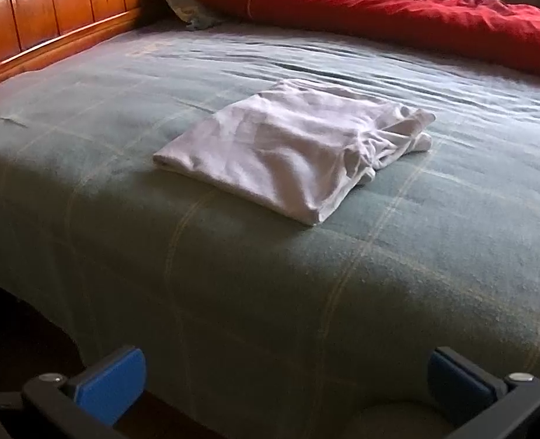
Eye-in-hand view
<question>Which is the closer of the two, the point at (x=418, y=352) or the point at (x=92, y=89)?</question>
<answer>the point at (x=418, y=352)</answer>
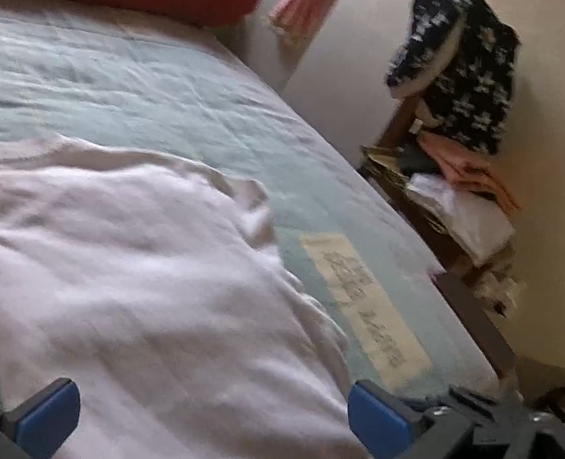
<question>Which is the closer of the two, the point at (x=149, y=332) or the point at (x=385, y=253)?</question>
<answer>the point at (x=149, y=332)</answer>
